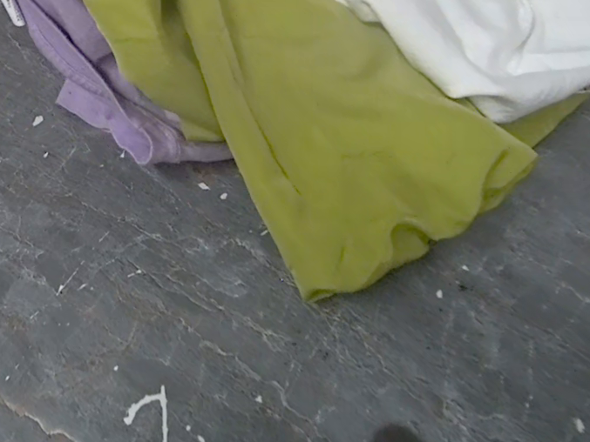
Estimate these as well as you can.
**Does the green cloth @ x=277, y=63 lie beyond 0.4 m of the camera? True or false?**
False

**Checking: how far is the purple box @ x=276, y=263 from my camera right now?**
No purple box in view, so I can't say.

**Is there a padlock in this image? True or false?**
False

